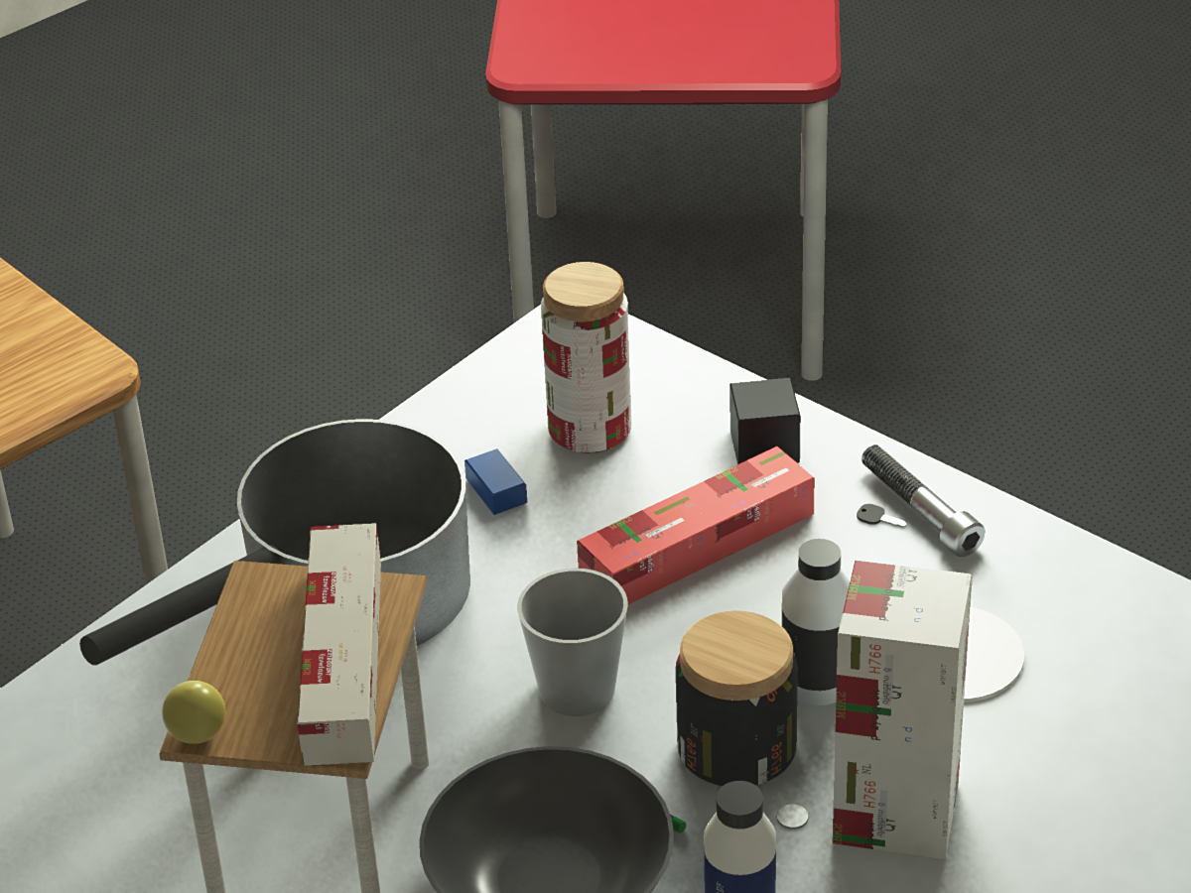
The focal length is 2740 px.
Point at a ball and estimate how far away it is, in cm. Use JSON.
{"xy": [194, 711], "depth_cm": 171.0}
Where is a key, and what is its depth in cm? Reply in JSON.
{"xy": [876, 515], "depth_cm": 213.1}
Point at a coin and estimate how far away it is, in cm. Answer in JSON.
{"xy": [792, 817], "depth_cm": 188.9}
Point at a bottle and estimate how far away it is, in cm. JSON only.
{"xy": [815, 618], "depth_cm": 192.2}
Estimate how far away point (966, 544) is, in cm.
209.4
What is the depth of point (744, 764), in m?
1.89
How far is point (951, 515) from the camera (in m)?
2.09
